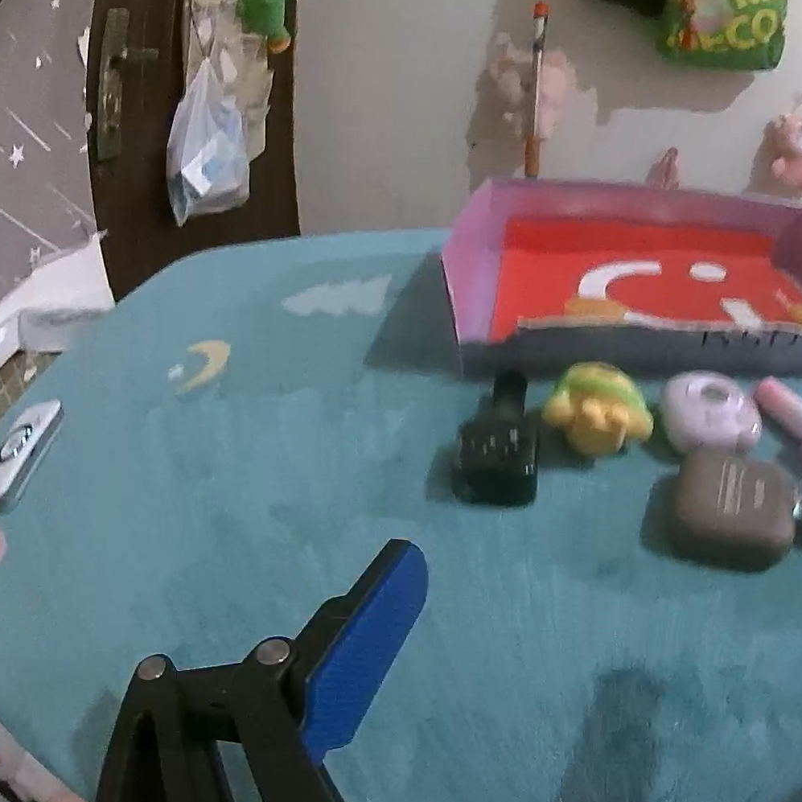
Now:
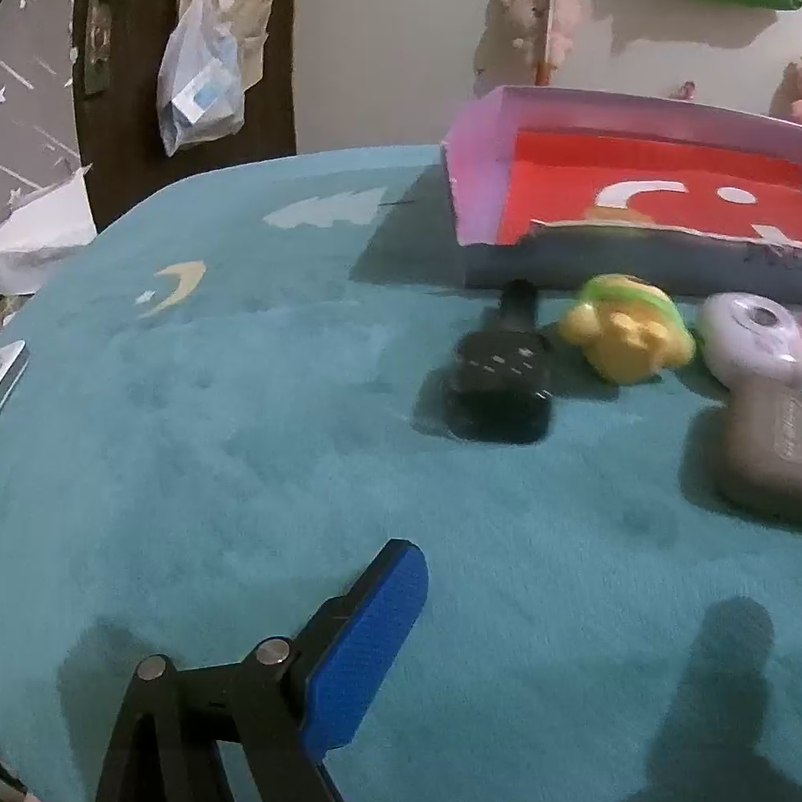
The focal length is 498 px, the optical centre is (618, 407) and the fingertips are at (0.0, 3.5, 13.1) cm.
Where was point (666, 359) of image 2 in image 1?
[630, 436]
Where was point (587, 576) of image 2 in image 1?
[563, 611]
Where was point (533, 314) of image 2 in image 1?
[522, 399]
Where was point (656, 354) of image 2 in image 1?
[621, 433]
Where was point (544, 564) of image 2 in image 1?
[527, 604]
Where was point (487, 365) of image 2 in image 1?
[485, 444]
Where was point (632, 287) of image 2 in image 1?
[602, 376]
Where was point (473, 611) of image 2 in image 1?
[469, 645]
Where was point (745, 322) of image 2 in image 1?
[698, 401]
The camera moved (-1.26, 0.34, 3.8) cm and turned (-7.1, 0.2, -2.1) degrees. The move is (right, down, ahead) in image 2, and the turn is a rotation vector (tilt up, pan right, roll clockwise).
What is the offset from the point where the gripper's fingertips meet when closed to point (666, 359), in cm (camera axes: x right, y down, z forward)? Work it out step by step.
Match in image 1: (630, 436)
Lens distortion: small
Corrected for the turn = (630, 436) rotated by (7.1, -0.2, 2.1) degrees = (628, 375)
Shift in x = 628 - 666 = -38 px
Pixels from centre = 628 - 618 = 10 px
Depth = (focal length * move right - pixels from centre * move ahead) / shift = (498 * (-1.26) - 10 * 3.8) / (-38) = (-627.48 - 38) / (-38) = -665.48 / (-38) = 17.5 cm
Right of the camera = (x - centre x) * depth / focal length = (666 - 618) * 17.5 / 498 = 1.7 cm
Down from the camera = (y - centre y) * depth / focal length = (359 - 407) * 17.5 / 498 = -1.7 cm
From the fingertips = (right, down, depth) - fingertips = (1.7, -1.7, 17.5) - (0.0, 3.5, 13.1) = (1.7, -5.2, 4.4) cm
Is that point where the fingertips would close? no
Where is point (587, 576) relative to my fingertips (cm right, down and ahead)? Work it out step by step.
Match in image 1: (563, 611)
Lens distortion: too large to triangulate
Estimated depth ~ 12.4 cm
Right of the camera ~ -0.8 cm
Down from the camera ~ 4.4 cm
From the fingertips = (right, down, depth) - fingertips = (-0.8, 4.4, 12.4) - (0.0, 3.5, 13.1) = (-0.8, 0.9, -0.7) cm
Is that point where the fingertips would close? yes
